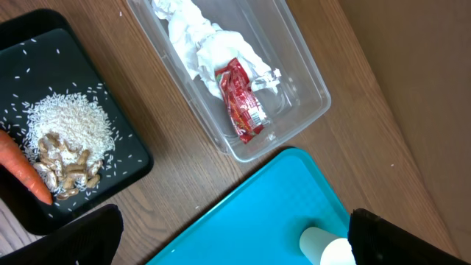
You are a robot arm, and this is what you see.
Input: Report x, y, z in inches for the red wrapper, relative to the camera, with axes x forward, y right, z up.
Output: (15.6, 0.7, 1.2)
